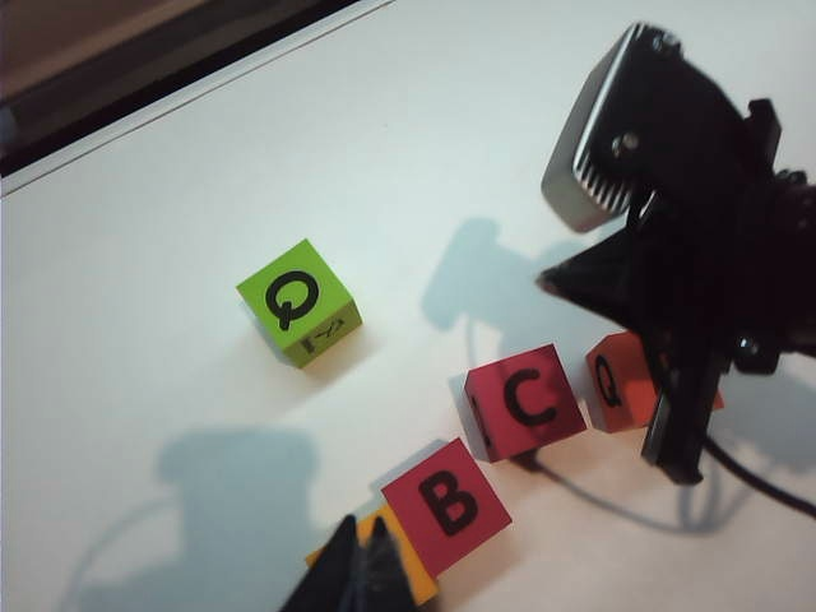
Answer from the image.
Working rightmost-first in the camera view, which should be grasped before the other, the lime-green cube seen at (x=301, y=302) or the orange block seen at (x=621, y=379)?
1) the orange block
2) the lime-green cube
1) the orange block
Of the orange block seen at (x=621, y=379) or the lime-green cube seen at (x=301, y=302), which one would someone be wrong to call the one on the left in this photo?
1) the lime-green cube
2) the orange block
2) the orange block
